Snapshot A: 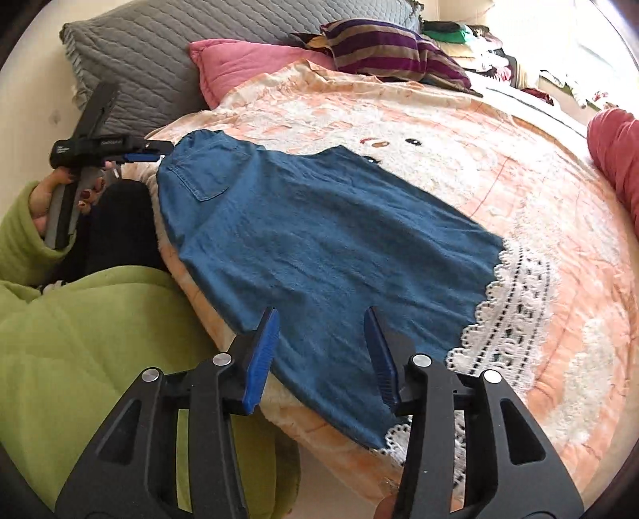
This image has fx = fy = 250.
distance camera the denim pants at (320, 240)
about 8.0 in

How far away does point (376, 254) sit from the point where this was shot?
about 7.4 in

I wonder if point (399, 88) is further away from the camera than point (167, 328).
yes

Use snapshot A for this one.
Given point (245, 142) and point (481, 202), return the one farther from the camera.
point (245, 142)

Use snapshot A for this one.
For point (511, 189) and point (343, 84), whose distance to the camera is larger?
point (343, 84)

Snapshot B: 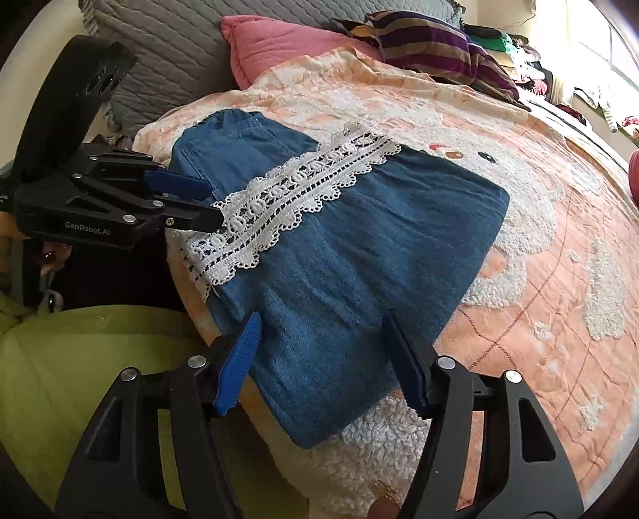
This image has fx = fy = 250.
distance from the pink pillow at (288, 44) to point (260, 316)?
about 28.6 in

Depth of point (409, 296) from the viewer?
about 5.0 in

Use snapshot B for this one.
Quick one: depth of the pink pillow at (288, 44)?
about 19.5 in

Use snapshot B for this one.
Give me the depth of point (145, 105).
about 18.3 in

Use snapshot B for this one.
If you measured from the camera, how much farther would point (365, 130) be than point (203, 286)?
about 2.6 in

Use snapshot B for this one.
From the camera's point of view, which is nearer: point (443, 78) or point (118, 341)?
point (118, 341)

